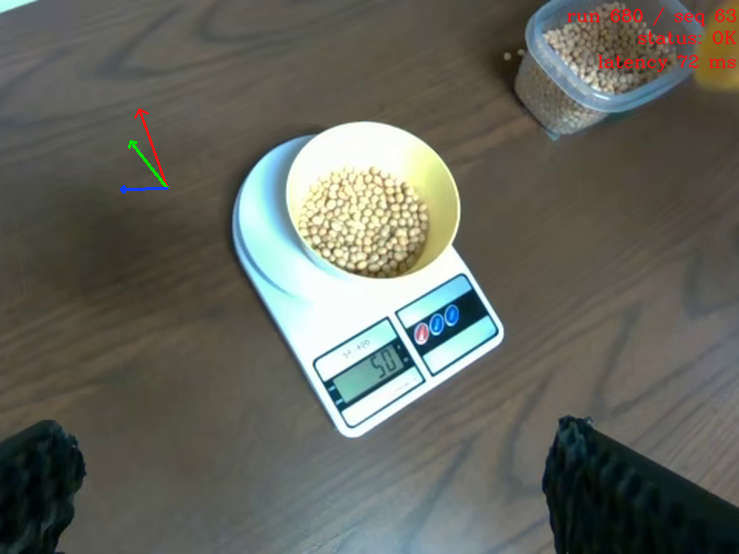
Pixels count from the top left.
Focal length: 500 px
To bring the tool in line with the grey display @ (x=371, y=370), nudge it right.
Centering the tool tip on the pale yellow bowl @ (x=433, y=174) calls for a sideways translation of 8 centimeters right.
